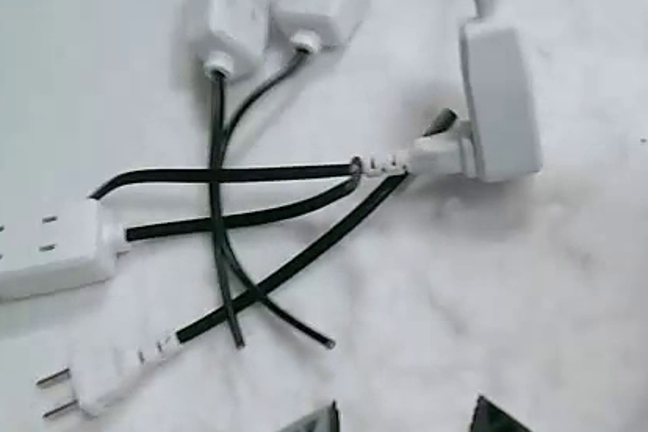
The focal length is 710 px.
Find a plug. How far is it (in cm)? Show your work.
Pixel: (64, 248)
Edges: (42, 215), (58, 290)
Span in pixels = sqrt((58 - 42)^2 + (290 - 215)^2) = 77 px
Actual span: about 2.9 cm
Depth = focal length * actual span / span in pixels = 710 * 2.9 / 77 = 26.7 cm
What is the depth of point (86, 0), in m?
0.333
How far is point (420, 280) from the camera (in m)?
0.239
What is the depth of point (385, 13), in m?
0.283
